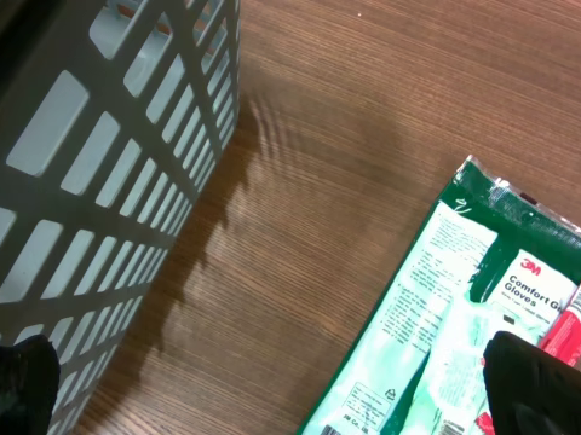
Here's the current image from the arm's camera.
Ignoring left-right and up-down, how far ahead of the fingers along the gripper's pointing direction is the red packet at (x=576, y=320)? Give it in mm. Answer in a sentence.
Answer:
The forward distance from the fingertips along the approach axis to the red packet at (x=576, y=320) is 159 mm.
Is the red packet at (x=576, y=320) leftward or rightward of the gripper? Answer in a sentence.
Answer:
In this image, the red packet at (x=576, y=320) sits on the gripper's right.
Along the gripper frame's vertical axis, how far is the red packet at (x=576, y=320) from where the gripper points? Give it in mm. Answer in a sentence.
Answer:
In gripper coordinates, the vertical correction needed to align with the red packet at (x=576, y=320) is 126 mm down.
